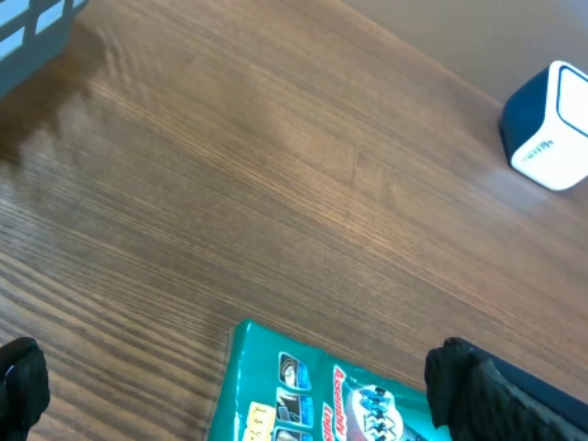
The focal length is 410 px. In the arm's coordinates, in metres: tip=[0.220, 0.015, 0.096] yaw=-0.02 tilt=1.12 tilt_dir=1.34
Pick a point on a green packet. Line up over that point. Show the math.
Green packet: at (299, 396)
Where the gripper would land: (137, 426)
Error right in the picture ≈ 0.071 m
Error up in the picture ≈ 0.014 m
Picture right, in the arm's axes = (cos(yaw), sin(yaw)) = (cos(-0.02), sin(-0.02)) = (1.000, -0.020)
Picture up, in the arm's axes = (-sin(yaw), cos(yaw)) = (0.020, 1.000)
Move = error right × picture right + error up × picture up = 0.071 × (1.000, -0.020) + 0.014 × (0.020, 1.000) = (0.071, 0.013) m
Target = tip + move = (0.220, 0.015) + (0.071, 0.013) = (0.291, 0.028) m
Distance to move = √(0.071² + 0.013²) = 0.072 m
Lined up to begin with (within 0.02 m)? 0.072 ≥ 0.02, so no
